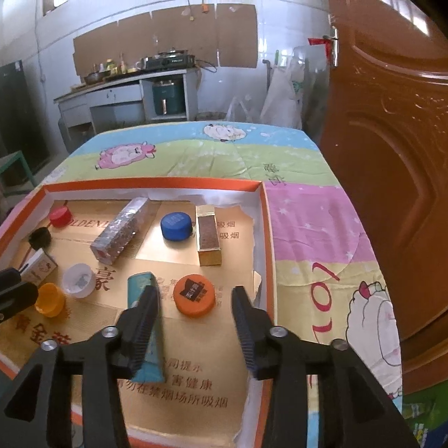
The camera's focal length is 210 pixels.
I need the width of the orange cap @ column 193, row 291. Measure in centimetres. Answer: 2.9 cm
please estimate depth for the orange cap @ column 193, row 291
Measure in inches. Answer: 5.7 in
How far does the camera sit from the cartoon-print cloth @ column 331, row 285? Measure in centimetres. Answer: 15.5 cm
